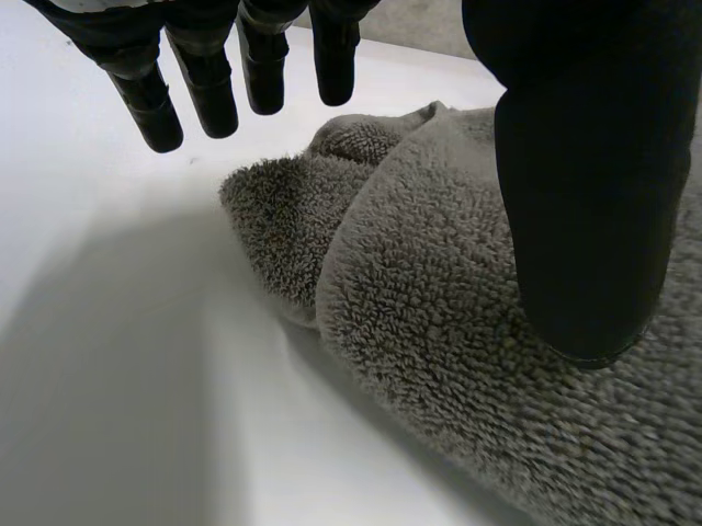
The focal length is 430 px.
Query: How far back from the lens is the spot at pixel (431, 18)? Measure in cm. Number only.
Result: 73
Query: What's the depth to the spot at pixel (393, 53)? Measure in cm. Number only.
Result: 70
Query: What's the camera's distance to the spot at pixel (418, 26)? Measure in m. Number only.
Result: 0.74
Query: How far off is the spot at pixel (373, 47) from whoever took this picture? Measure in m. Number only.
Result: 0.70
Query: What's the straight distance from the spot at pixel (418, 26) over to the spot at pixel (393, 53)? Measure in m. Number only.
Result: 0.09
